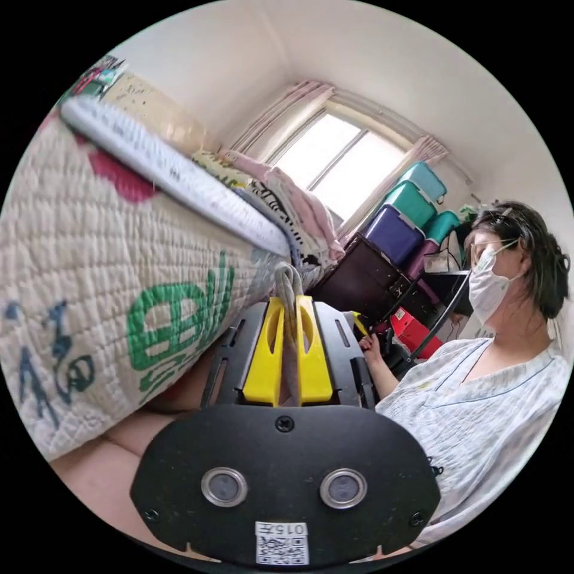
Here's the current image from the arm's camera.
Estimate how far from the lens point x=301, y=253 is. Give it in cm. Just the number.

76.3

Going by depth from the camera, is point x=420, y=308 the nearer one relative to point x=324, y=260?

No

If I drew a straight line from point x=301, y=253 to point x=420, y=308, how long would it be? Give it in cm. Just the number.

172.3

